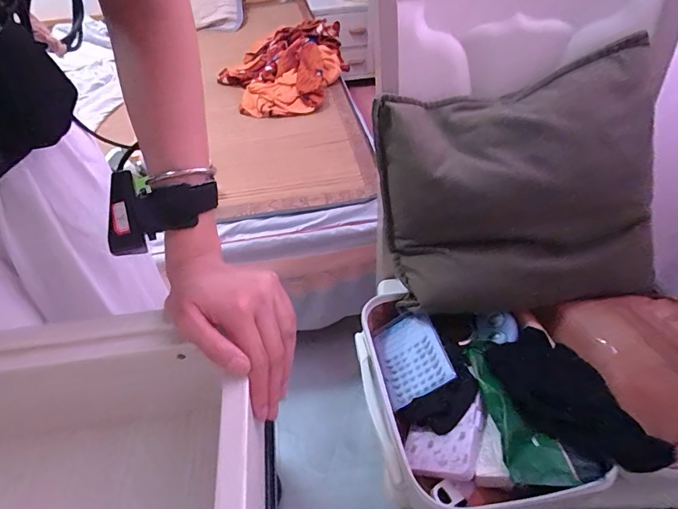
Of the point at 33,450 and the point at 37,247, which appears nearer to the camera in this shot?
the point at 33,450

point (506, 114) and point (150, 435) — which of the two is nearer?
point (150, 435)

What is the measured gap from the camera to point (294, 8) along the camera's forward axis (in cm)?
216.8

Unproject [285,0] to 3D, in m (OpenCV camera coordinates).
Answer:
(-0.293, -1.382, 2.165)

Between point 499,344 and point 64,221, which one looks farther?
point 499,344

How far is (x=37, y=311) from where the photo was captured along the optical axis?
0.46 meters

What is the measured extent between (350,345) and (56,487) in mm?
745

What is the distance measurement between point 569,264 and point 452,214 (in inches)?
6.60

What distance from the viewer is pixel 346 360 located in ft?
3.37

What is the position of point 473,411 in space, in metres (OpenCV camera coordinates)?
(0.162, 0.191, 0.497)

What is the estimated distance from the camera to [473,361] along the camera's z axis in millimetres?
529

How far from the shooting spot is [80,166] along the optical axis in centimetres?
43.9

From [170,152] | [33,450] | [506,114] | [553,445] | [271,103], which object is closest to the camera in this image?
[170,152]

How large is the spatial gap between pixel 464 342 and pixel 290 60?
110.2 centimetres

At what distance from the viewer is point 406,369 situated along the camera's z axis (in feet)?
1.87

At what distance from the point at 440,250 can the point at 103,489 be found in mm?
458

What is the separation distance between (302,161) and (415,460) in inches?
28.33

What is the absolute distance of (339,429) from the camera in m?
0.97

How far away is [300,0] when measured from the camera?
2142 millimetres

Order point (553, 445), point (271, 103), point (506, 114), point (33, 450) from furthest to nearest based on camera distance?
1. point (271, 103)
2. point (506, 114)
3. point (553, 445)
4. point (33, 450)

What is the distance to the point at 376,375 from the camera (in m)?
0.55

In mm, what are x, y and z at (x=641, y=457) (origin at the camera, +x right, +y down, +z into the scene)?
(311, 209, 432)

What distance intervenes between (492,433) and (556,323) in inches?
7.76
